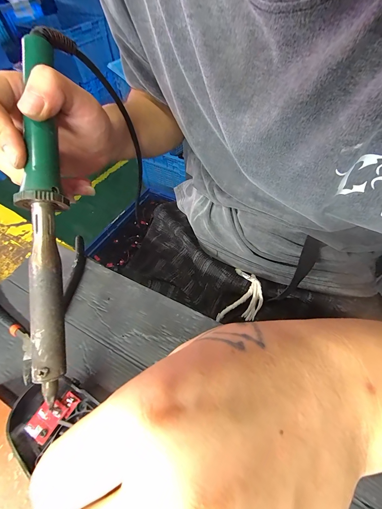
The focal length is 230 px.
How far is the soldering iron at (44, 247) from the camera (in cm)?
16.4
